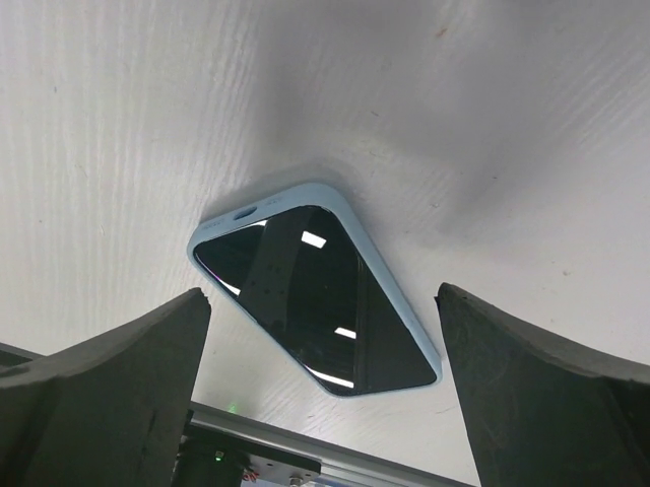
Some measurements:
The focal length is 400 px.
Q: Which has the larger depth value, the surface at (67, 430) or the surface at (440, 350)?
A: The surface at (440, 350).
Q: From this vantage point, how far off is the surface at (317, 26)?
A: Approximately 11.3 cm.
Q: Which is the closer of the two, the surface at (513, 448) or the surface at (504, 163)?
A: The surface at (513, 448).
Q: Depth of the surface at (339, 332) from the viewer?
A: Approximately 20.0 cm.
Q: Quick check: how far is the surface at (339, 332) from the surface at (317, 26)?
A: Approximately 13.7 cm.
Q: Work out how far the surface at (425, 250) is from the camera's viewpoint.
A: Approximately 16.8 cm.
Q: Estimate the true distance between the surface at (67, 430) and the surface at (504, 163).
A: Approximately 14.0 cm.
